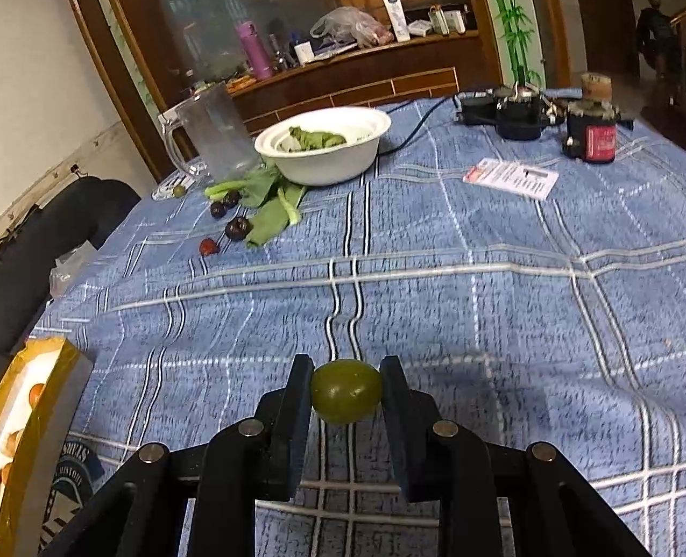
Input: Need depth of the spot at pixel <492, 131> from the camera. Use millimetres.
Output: roughly 348 millimetres
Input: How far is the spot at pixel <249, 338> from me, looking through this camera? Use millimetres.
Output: roughly 217 millimetres
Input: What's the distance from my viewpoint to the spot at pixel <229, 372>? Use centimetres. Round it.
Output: roughly 20 centimetres
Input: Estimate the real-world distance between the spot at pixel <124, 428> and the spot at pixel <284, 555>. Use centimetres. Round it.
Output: roughly 16 centimetres
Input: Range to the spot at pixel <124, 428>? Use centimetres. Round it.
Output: roughly 19 centimetres
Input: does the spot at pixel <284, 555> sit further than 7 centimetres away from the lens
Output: yes
